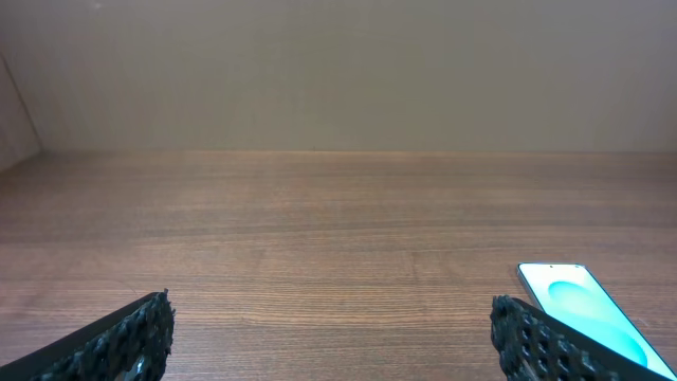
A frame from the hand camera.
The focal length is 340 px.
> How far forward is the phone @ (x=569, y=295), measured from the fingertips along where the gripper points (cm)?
Roughly 17.1 cm.
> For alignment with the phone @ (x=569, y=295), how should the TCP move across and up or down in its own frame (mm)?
Right 215 mm; down 154 mm.
